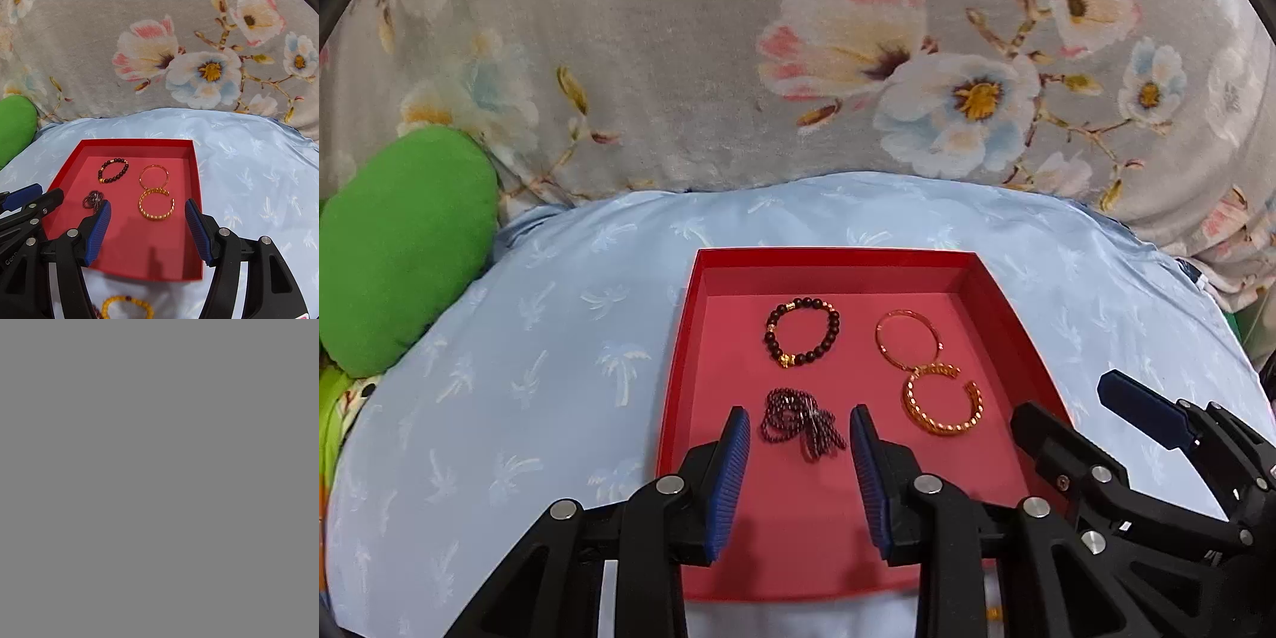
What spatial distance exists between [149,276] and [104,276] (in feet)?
0.198

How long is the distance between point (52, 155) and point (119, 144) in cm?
20.6

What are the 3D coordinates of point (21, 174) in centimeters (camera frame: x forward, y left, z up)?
(28.4, 37.1, -3.7)

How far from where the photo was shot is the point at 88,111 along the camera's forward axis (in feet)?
1.541

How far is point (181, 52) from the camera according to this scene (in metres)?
0.312

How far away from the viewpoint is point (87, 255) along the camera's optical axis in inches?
2.27

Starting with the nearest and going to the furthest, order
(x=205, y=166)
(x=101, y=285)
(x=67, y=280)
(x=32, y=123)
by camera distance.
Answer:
(x=67, y=280) → (x=101, y=285) → (x=205, y=166) → (x=32, y=123)

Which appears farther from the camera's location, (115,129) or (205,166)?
(115,129)

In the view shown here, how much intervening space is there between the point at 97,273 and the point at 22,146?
509mm

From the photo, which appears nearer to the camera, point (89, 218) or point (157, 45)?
point (89, 218)

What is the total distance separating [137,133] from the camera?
367 mm

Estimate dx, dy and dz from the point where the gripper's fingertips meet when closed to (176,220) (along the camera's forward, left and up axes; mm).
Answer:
(90, -35, -51)

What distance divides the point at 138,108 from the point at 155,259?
1.390 feet

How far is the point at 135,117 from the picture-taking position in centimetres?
42.2

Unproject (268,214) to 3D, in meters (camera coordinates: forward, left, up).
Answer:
(0.207, -0.198, -0.095)

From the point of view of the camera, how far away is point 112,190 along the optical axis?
10.30 inches

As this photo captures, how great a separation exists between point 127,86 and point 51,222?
0.394m

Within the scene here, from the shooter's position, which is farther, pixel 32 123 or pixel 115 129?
pixel 32 123

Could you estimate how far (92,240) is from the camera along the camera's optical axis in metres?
0.068

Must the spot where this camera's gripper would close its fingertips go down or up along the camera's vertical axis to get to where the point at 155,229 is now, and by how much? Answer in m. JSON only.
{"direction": "down", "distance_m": 0.061}

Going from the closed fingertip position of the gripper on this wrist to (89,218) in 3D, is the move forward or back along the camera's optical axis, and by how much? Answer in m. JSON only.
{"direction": "back", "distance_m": 0.042}

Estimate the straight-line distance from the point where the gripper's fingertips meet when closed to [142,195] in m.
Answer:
0.124

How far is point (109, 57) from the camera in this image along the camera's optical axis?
1.062 ft

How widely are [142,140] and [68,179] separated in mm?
169

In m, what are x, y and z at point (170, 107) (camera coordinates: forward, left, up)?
(0.455, -0.036, 0.160)

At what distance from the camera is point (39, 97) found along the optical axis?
403mm

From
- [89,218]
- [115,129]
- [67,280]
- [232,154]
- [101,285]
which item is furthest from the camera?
[115,129]
